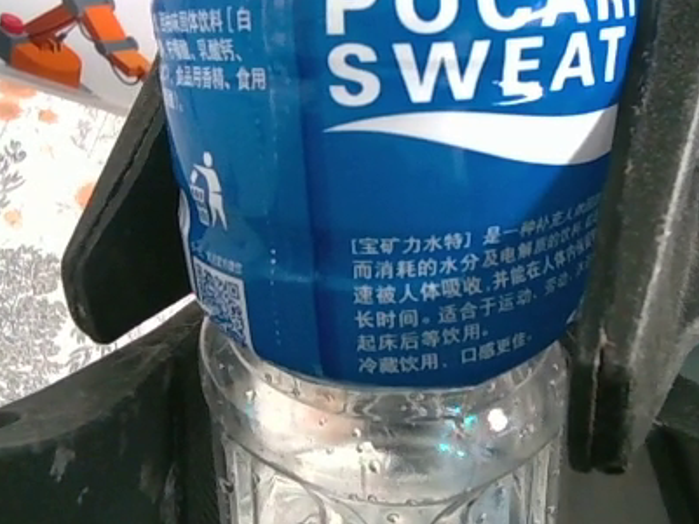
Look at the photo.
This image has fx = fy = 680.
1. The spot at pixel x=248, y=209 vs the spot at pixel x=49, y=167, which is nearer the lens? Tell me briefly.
The closer one is the spot at pixel x=248, y=209.
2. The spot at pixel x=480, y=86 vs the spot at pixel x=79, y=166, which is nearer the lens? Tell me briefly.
The closer one is the spot at pixel x=480, y=86.
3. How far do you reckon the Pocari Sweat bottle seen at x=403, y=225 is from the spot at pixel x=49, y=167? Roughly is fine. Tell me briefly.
Roughly 647 millimetres in a straight line.
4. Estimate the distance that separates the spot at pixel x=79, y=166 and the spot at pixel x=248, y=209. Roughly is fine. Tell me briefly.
roughly 639 millimetres
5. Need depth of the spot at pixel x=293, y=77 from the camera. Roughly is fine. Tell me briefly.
It's 70 millimetres away.
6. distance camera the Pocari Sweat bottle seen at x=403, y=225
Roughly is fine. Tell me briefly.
I'd say 75 millimetres.
